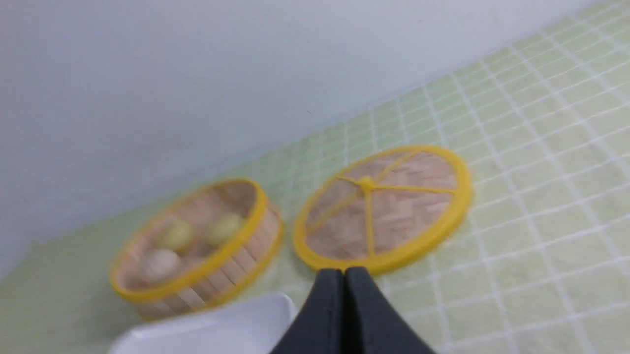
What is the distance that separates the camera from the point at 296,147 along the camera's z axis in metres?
0.753

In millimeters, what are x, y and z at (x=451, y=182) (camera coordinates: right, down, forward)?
(133, -3, 468)

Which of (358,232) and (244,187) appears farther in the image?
(244,187)

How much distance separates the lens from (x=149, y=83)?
2.431ft

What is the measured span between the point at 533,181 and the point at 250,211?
342mm

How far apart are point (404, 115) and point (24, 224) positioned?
830 millimetres

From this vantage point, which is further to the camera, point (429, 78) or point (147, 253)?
point (429, 78)

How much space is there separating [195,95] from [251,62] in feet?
0.381

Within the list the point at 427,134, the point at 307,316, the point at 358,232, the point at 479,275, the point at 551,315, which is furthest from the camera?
the point at 427,134

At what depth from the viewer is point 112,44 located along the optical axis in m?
0.704

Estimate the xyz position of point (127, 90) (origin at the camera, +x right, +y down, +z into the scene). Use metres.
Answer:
(-0.329, -0.159, 0.751)

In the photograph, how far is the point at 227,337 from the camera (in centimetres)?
46.1

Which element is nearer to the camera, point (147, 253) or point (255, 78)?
point (147, 253)

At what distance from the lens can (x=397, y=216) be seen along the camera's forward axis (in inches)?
18.09

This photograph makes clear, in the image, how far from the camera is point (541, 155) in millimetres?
460

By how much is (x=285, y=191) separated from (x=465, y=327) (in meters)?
0.358

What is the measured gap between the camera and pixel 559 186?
41.9cm

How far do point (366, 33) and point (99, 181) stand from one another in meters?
0.584

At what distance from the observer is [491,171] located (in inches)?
18.80

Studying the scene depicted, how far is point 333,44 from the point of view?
683mm

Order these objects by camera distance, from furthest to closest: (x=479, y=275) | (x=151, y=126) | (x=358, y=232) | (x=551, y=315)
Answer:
(x=151, y=126)
(x=358, y=232)
(x=479, y=275)
(x=551, y=315)

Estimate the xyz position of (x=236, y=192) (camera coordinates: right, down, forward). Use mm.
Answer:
(-126, 10, 638)

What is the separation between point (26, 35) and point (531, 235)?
769 mm
